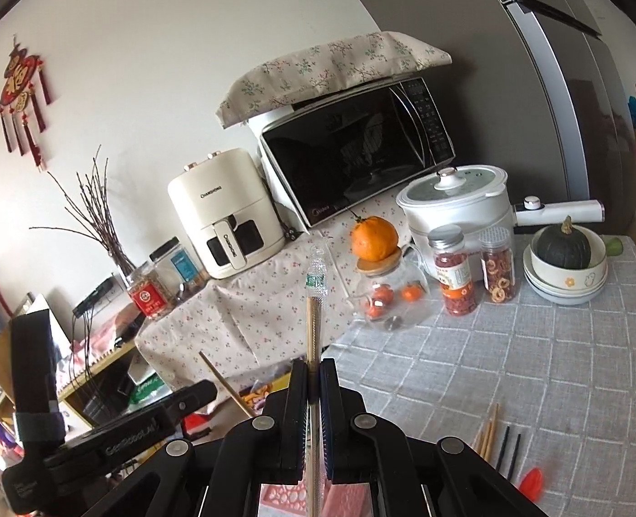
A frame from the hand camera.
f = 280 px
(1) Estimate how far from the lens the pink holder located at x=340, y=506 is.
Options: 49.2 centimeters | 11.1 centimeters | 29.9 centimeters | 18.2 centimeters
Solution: 18.2 centimeters
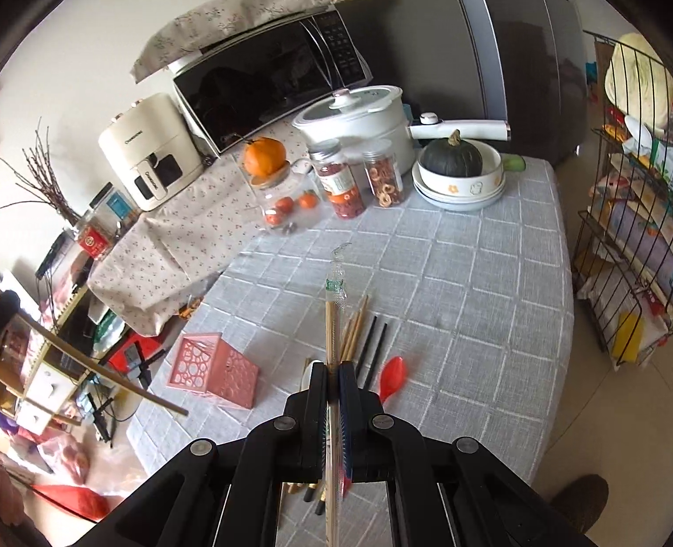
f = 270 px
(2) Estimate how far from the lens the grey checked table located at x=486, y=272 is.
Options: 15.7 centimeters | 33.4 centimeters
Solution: 33.4 centimeters
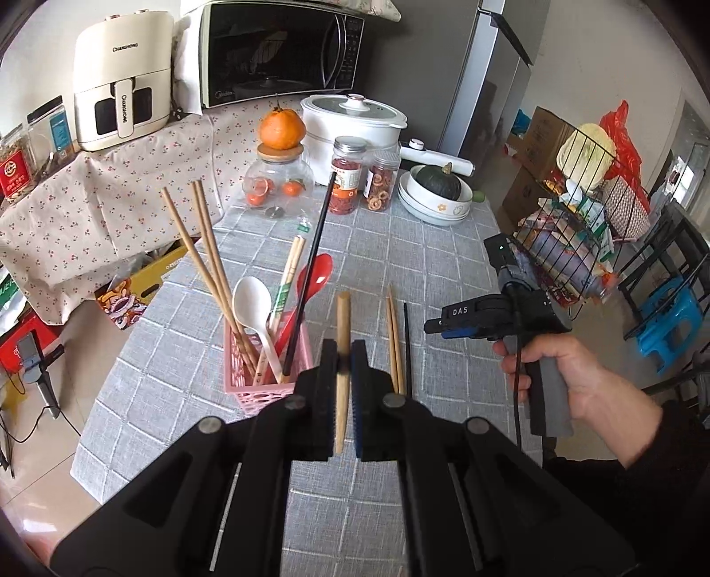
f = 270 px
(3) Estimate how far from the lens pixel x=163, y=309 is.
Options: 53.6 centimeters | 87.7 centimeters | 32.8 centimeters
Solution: 32.8 centimeters
